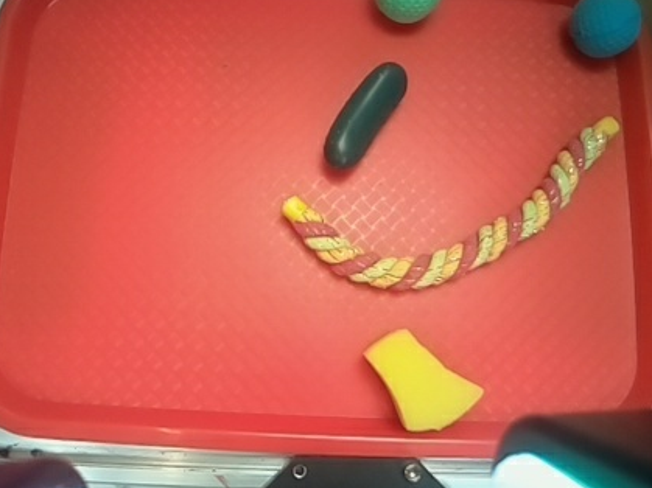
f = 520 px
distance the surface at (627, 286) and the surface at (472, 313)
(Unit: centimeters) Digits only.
10.0
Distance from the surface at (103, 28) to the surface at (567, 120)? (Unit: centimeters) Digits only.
29.7
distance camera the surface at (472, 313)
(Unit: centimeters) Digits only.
30.0
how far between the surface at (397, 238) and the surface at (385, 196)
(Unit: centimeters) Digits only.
2.6
